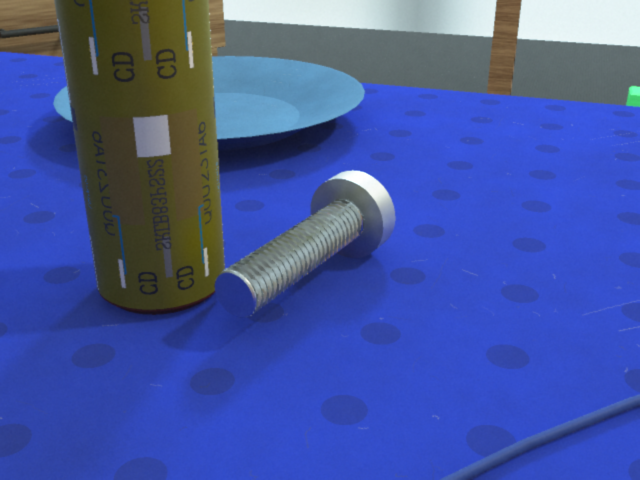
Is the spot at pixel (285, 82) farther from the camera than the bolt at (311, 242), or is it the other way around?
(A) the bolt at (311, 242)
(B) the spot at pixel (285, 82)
B
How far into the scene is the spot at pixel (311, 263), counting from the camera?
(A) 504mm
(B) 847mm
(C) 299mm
C
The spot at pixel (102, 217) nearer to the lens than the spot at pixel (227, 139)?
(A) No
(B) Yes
B
